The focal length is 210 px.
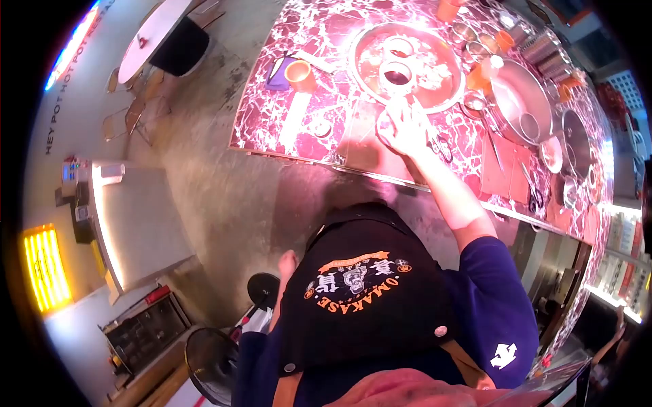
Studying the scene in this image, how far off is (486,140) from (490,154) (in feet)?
0.179

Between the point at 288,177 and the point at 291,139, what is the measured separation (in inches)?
33.45

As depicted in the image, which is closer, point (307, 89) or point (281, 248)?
point (307, 89)

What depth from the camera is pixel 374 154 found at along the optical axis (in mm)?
643

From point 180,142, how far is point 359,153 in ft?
6.728

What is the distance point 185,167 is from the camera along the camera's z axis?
159.4cm

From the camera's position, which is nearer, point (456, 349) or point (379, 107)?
point (456, 349)

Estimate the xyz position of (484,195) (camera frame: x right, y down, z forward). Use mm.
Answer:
(510, -40, 622)

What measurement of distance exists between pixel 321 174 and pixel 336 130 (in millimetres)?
816

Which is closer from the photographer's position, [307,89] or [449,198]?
[449,198]

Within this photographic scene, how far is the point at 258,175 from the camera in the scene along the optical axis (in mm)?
1518

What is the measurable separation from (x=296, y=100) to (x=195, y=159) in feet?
5.089

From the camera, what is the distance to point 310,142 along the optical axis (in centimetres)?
66.1

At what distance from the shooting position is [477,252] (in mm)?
288

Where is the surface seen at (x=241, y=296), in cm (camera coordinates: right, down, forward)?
(-91.4, 81.2, 160.2)

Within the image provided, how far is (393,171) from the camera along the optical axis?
0.642 meters

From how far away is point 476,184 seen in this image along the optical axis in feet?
2.036

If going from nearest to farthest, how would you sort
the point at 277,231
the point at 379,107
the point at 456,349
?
the point at 456,349
the point at 379,107
the point at 277,231

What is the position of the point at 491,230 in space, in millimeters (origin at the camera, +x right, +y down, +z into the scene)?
(279, 44, 315)

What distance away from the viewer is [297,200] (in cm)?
148.1

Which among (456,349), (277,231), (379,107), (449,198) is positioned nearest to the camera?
(456,349)

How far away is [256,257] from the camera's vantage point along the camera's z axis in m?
1.564

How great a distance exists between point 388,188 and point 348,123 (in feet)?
2.760
